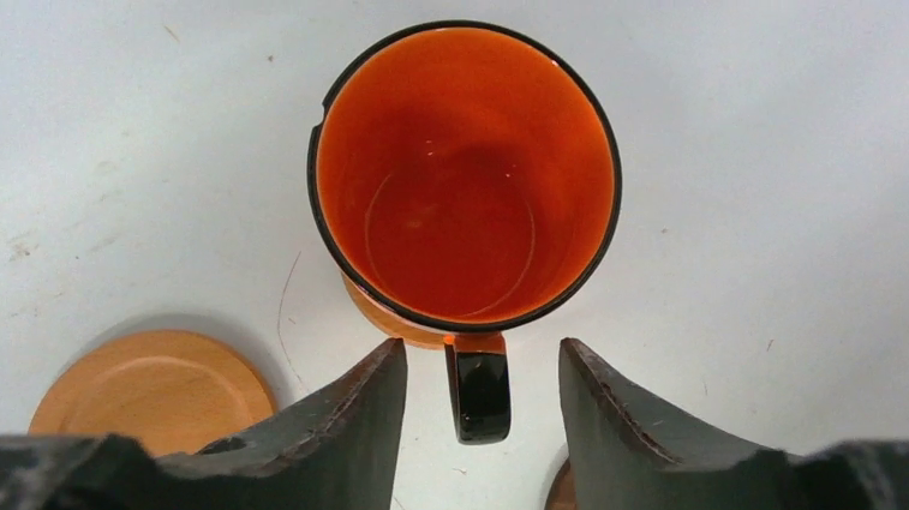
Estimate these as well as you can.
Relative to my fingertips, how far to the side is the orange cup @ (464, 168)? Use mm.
8 mm to the left
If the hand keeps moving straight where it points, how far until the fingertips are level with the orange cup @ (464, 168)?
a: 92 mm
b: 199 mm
a: 92 mm
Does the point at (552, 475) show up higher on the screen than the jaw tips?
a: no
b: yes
a: no
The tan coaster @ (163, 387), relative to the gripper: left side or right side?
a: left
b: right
a: left
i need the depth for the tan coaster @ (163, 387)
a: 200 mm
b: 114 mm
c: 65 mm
a: 200 mm
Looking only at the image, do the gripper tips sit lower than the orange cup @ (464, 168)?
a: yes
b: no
a: yes
